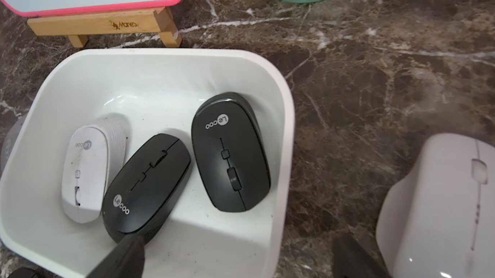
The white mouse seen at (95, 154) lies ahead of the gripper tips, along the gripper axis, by five inches.
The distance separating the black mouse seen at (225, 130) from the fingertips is four inches.
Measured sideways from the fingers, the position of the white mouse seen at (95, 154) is five inches left.
